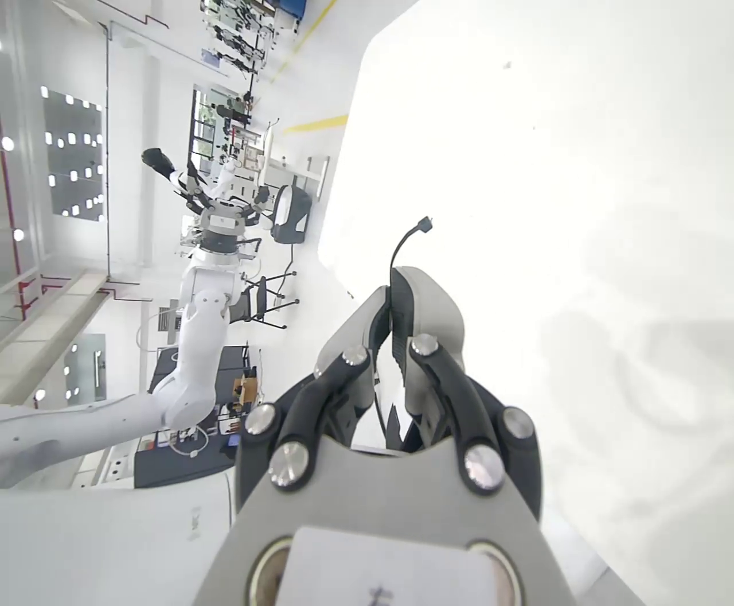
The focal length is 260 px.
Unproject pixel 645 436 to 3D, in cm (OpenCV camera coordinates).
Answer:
(18.8, 11.2, 18.7)

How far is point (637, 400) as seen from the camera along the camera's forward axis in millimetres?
193

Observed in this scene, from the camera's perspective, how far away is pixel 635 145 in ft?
0.69

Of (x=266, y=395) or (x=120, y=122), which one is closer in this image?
(x=266, y=395)

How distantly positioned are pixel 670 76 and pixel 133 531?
71.1 centimetres

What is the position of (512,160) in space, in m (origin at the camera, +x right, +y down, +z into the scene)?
(0.144, -0.143, 0.297)

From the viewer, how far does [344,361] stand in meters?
0.08

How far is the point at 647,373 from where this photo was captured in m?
0.19

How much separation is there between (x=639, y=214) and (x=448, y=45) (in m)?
0.39

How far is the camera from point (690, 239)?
18.0 cm

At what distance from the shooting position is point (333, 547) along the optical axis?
0.05 m

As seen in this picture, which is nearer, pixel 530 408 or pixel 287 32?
pixel 530 408

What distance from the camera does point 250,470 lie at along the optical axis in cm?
6.0

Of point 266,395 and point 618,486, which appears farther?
point 266,395

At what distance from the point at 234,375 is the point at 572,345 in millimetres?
4535

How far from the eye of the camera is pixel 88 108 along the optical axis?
4.53m

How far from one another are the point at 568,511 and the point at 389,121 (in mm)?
632

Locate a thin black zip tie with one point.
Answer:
(402,244)
